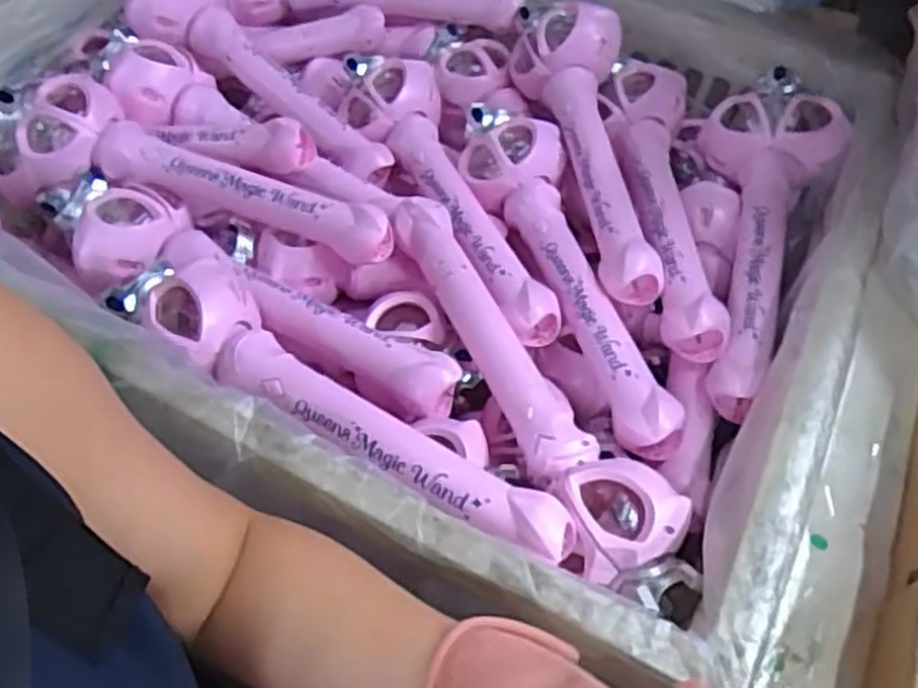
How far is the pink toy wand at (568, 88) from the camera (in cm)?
72.2
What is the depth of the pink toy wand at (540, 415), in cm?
57.7
